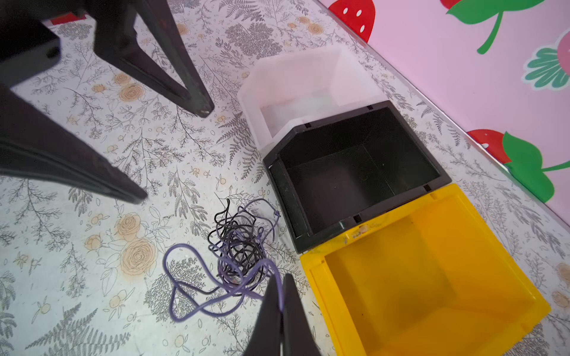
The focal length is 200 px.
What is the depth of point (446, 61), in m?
0.369
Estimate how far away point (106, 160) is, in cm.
8.0
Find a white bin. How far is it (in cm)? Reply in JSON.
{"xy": [307, 85], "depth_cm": 34.7}
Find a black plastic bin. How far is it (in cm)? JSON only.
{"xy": [351, 165], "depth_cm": 30.8}
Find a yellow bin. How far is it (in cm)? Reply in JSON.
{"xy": [420, 286], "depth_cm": 24.1}
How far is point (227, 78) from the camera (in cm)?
37.4
